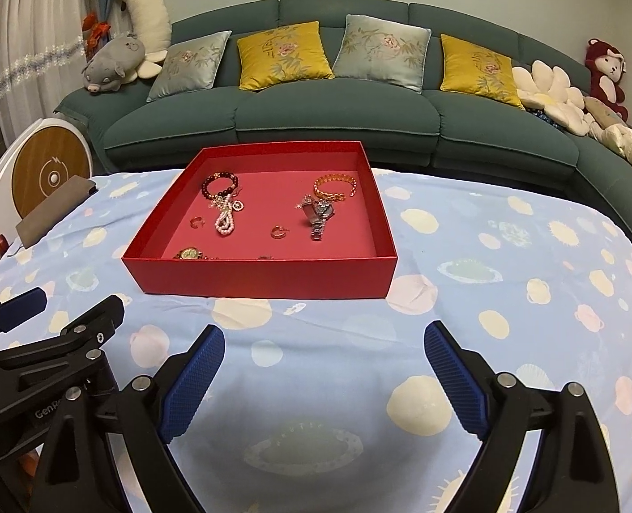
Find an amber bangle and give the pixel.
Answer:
(335,188)

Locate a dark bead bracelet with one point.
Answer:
(219, 185)

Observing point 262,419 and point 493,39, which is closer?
point 262,419

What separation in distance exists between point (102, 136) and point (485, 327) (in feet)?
4.827

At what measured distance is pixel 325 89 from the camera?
2.896 ft

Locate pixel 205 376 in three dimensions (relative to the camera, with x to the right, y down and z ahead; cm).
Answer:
(-4.3, 4.7, 9.4)

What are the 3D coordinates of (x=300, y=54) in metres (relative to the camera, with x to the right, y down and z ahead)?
(-0.076, -0.892, 0.982)

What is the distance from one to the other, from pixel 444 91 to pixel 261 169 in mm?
1037

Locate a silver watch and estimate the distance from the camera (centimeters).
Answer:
[321, 219], 30.8 centimeters

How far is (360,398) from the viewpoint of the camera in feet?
0.562

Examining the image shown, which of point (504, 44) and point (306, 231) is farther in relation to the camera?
point (504, 44)

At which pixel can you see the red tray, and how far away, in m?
(268, 277), 0.214 m

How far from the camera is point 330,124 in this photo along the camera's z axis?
0.808 meters

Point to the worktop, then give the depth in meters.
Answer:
(478, 261), 0.259 meters

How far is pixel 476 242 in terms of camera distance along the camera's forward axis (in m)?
0.280

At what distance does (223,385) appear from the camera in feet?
0.584

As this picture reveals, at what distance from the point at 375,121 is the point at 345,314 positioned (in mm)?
760

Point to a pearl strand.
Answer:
(224, 220)

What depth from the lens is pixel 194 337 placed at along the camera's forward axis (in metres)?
0.206

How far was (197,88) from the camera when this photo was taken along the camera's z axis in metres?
1.043

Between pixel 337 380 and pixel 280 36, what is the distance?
4.544 feet

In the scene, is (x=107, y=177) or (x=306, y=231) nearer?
(x=306, y=231)

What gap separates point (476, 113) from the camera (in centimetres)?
76.7
